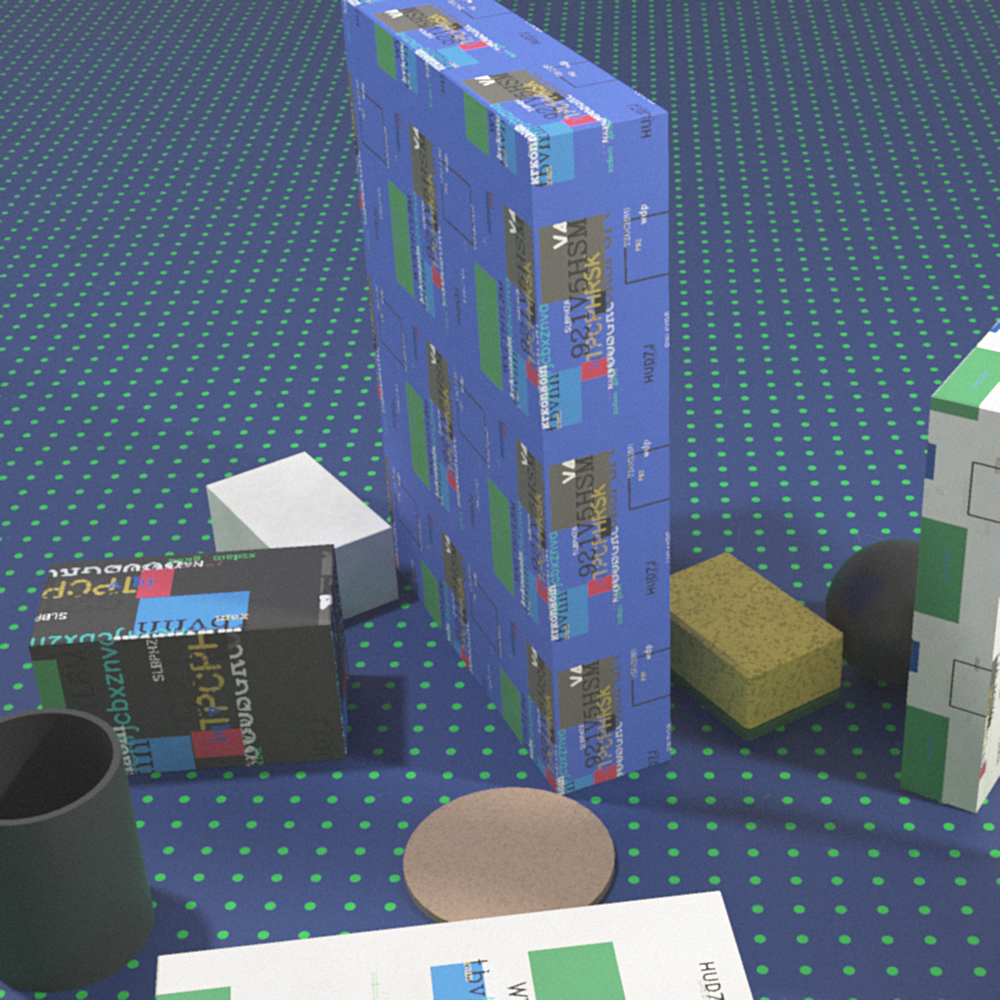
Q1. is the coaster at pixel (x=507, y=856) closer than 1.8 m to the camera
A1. Yes

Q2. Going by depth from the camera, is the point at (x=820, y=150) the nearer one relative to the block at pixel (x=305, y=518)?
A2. No

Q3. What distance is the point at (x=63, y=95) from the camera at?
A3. 1.650 m

